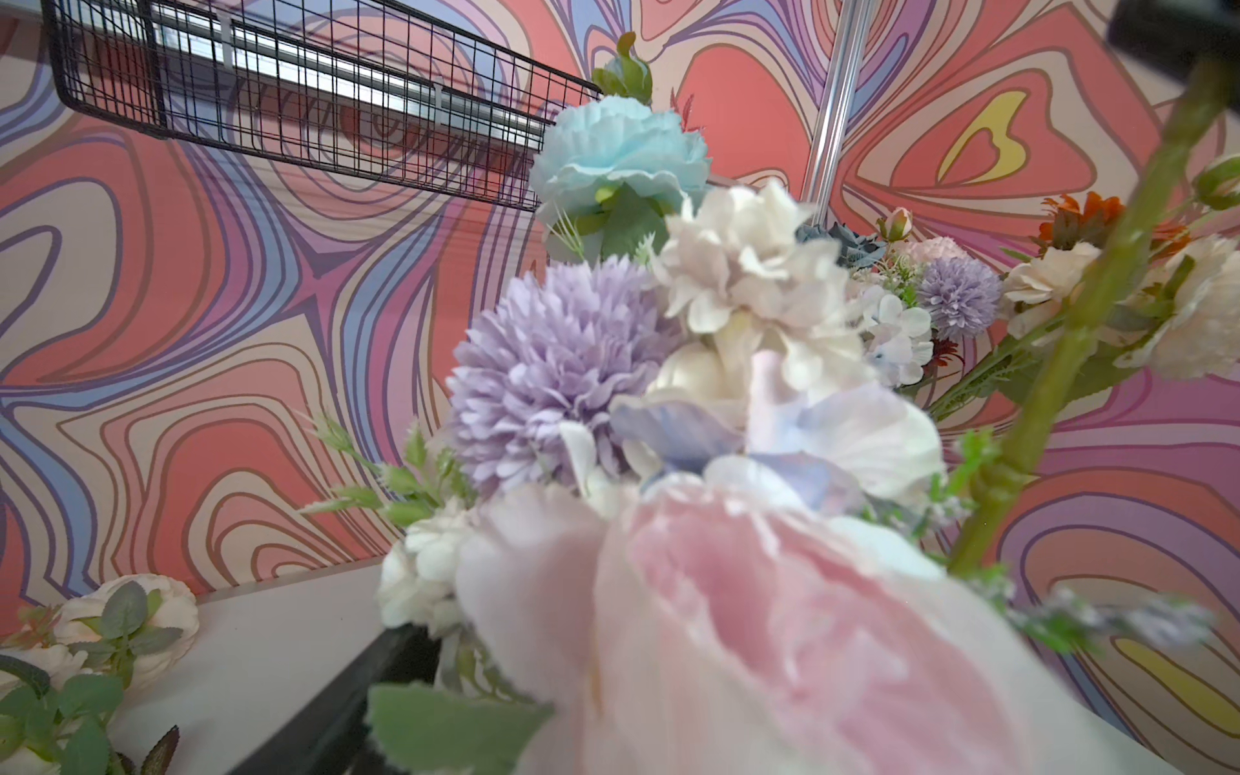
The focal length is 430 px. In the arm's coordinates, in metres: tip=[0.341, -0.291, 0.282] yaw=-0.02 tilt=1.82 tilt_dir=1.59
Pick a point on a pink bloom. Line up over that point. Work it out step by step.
Pink bloom: pixel (846, 663)
Where the gripper would land: (620, 631)
Offset right in the image ≈ 0.016 m
Offset up in the image ≈ -0.046 m
Image right, in the arm's axes = (cos(yaw), sin(yaw)) = (cos(-0.02), sin(-0.02)) = (1.000, -0.020)
Image up, in the arm's axes = (-sin(yaw), cos(yaw)) = (0.020, 1.000)
Move = offset right × image right + offset up × image up = 0.016 × (1.000, -0.020) + (-0.046) × (0.020, 1.000) = (0.015, -0.046) m
Target = tip + move = (0.341, -0.291) + (0.015, -0.046) = (0.356, -0.337) m
Length of the move = √(0.015² + (-0.046)²) = 0.048 m
Already lined up (within 0.02 m)? 0.048 ≥ 0.02, so no
